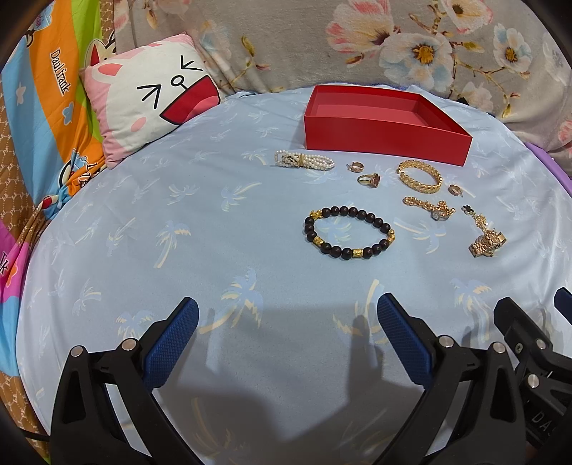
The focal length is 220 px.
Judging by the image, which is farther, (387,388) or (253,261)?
(253,261)

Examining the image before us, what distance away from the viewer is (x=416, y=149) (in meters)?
0.24

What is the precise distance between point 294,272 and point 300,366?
66 millimetres

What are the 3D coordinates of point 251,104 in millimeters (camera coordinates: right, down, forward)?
(-81, -295, 445)

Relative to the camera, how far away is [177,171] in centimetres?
28.3

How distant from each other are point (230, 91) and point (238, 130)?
335 mm

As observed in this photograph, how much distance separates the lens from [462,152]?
219mm

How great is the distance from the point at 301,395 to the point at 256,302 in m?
0.07

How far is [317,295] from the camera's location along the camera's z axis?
13.9cm

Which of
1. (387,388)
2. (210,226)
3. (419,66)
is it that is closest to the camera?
(387,388)

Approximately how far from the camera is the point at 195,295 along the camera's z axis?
146mm

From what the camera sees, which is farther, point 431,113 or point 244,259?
point 431,113

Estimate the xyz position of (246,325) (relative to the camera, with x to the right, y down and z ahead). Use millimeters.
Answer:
(-26, 59, 129)

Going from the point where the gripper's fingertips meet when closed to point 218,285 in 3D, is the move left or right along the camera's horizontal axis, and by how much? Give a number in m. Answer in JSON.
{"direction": "left", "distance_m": 0.049}

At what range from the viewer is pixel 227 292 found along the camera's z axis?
0.15m

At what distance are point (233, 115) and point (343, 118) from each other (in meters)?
0.29

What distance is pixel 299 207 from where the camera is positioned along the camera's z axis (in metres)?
0.20

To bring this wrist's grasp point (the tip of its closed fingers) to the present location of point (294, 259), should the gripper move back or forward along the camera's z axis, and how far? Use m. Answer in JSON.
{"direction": "forward", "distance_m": 0.030}

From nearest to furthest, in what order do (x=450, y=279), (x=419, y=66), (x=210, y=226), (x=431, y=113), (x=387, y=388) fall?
(x=387, y=388), (x=450, y=279), (x=210, y=226), (x=431, y=113), (x=419, y=66)

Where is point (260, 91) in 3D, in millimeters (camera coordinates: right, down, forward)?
(-80, -426, 563)

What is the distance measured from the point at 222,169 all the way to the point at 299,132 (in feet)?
0.47

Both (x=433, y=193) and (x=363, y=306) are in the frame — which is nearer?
(x=363, y=306)

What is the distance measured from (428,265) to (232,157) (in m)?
0.27

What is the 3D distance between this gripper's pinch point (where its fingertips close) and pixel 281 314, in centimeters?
1.8

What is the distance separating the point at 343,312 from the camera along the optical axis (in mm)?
128

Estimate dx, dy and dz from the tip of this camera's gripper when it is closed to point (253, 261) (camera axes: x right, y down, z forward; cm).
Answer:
(-2.4, -1.3, 3.2)

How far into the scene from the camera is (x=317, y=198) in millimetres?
206
